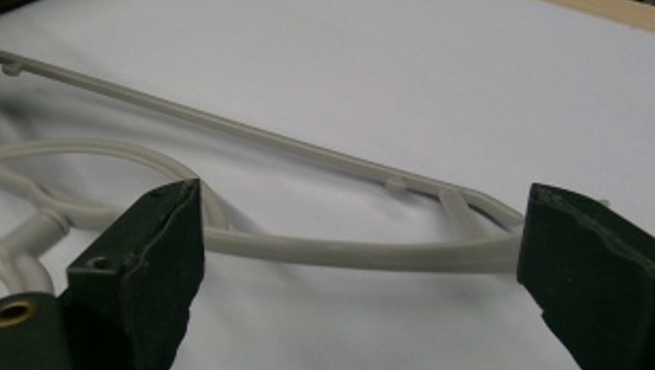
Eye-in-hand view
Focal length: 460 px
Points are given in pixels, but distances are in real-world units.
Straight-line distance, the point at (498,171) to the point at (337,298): eleven centimetres.
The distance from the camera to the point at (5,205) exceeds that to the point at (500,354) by five centimetres.
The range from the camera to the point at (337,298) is twenty centimetres.
